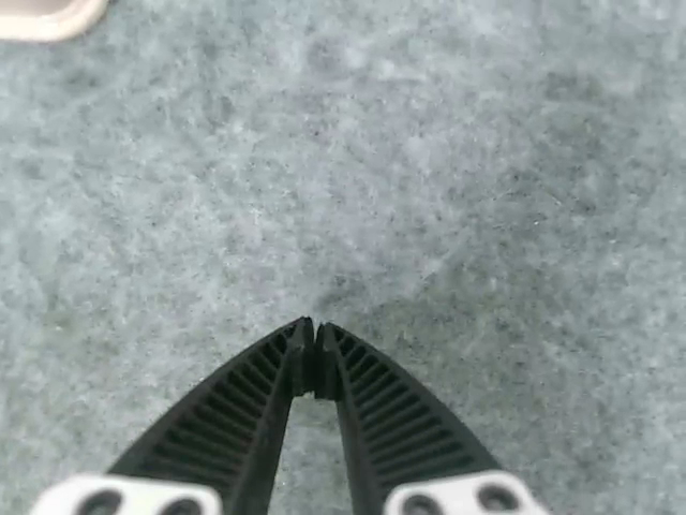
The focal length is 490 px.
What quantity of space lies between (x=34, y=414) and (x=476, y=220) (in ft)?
0.46

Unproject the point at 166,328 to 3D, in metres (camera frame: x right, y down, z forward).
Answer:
(-0.050, 0.021, 0.143)

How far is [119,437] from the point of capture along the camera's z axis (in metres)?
0.14

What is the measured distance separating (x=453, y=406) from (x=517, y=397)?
18mm

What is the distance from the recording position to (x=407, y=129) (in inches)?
5.68

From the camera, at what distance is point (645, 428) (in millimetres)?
138

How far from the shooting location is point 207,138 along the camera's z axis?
14.6cm

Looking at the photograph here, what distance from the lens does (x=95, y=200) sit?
146 millimetres

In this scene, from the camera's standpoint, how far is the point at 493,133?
0.14 meters

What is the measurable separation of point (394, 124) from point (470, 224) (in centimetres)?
3.7

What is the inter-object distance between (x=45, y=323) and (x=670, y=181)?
186mm

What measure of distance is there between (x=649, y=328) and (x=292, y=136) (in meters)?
0.12

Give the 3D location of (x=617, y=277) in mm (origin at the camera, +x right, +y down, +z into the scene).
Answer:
(81, 5, 140)

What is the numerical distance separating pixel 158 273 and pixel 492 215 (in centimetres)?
10.0

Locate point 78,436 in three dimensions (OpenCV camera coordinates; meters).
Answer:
(-0.075, 0.052, 0.142)

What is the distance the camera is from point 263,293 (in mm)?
143

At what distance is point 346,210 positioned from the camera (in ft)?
0.47

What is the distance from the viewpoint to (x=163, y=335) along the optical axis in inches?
5.62
